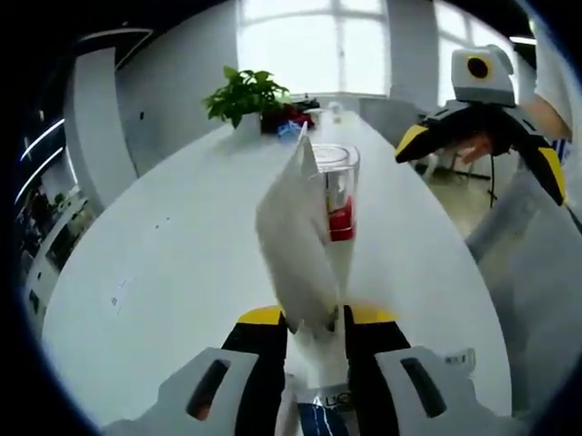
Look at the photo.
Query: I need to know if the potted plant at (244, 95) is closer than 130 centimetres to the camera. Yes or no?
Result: yes
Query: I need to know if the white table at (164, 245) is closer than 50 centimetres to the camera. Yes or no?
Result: yes
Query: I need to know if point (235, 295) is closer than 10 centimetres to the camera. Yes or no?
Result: no
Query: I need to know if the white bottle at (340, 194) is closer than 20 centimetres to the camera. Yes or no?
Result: yes
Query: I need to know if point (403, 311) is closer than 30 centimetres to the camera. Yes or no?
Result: yes
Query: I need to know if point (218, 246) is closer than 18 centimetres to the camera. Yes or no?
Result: no
